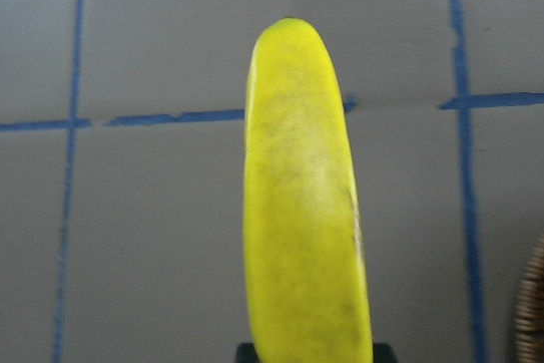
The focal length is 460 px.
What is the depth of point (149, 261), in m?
0.446
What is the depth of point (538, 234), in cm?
33.1
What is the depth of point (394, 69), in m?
0.388
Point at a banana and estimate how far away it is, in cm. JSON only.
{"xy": [307, 297], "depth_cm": 12.1}
